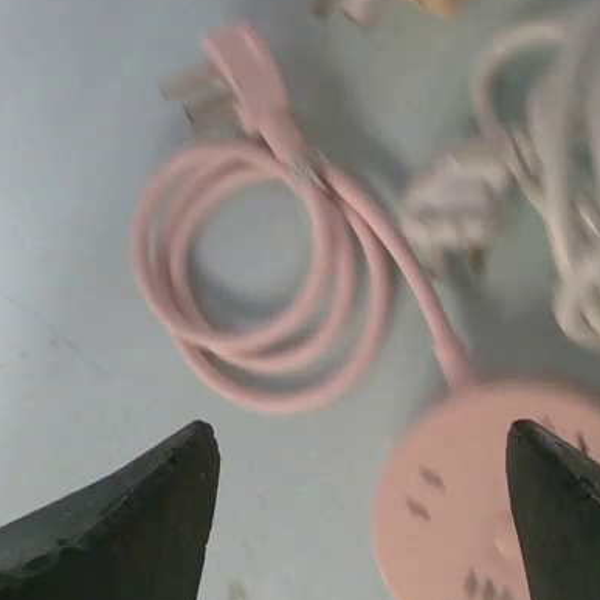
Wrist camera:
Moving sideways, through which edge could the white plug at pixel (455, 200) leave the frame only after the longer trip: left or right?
left
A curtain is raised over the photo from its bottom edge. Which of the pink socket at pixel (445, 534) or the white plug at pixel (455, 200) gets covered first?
the pink socket
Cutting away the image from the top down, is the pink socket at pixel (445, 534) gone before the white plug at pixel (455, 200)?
no
